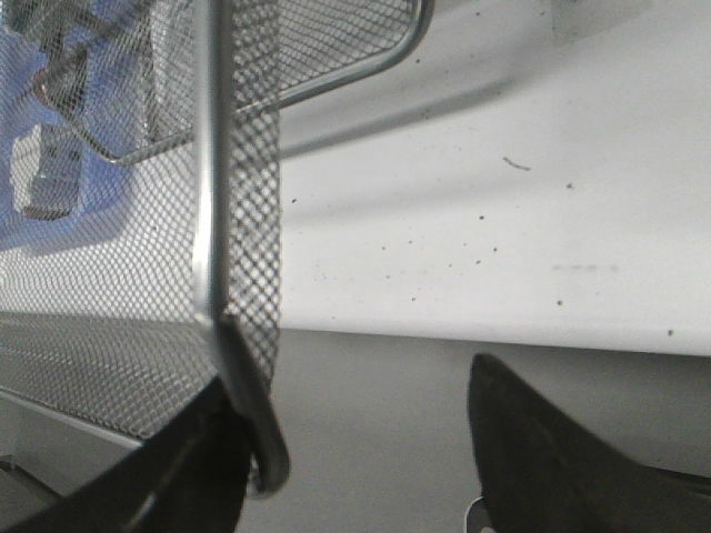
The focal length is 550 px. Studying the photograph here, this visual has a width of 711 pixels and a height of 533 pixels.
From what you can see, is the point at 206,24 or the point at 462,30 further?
the point at 462,30

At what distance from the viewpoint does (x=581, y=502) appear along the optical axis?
0.064m

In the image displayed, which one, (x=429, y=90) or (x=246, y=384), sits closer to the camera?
(x=246, y=384)

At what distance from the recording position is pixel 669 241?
15.7 centimetres

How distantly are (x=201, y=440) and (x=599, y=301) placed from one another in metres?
0.131

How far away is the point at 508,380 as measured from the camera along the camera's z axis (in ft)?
0.324

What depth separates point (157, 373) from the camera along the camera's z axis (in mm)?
253

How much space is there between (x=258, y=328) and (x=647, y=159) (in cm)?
14.2

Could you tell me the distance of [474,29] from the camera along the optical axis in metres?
0.206

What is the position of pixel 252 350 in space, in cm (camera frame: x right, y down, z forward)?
(-1.7, 1.6, 9.2)

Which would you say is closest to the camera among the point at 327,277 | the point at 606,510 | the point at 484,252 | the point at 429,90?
the point at 606,510

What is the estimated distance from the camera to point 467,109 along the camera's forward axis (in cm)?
20.6

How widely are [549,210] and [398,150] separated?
0.233 ft

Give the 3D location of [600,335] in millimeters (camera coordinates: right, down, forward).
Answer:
(77, 25, 170)

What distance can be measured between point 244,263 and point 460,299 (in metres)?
0.120

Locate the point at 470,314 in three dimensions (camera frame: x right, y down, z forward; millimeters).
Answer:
(43, 22, 199)

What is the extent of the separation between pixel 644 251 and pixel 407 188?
0.302 feet

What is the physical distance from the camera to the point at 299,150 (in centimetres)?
27.0

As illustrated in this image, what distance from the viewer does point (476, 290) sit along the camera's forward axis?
0.198 metres

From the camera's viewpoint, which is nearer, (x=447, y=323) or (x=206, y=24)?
(x=206, y=24)

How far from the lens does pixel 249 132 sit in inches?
3.78

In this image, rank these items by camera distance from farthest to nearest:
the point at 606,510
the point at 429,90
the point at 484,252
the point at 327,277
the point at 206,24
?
the point at 327,277
the point at 429,90
the point at 484,252
the point at 206,24
the point at 606,510

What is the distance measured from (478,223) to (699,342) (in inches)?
3.03
